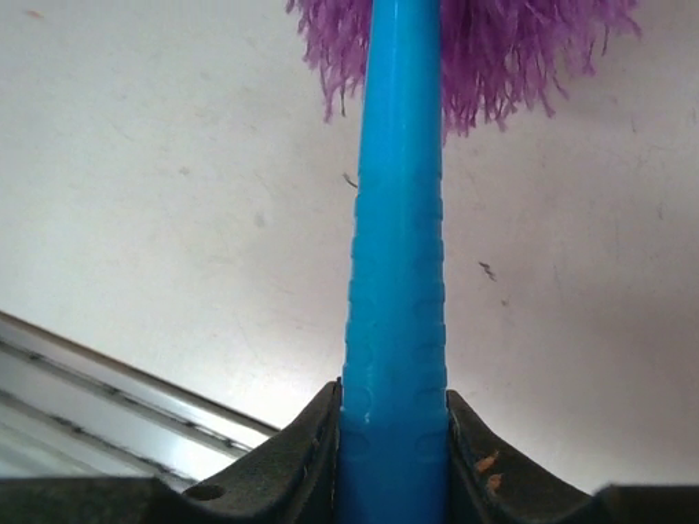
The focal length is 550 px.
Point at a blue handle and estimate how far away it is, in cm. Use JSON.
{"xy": [391, 495], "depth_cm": 10.1}
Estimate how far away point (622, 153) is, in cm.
24.9
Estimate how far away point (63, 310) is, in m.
0.319
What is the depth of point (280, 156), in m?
0.287
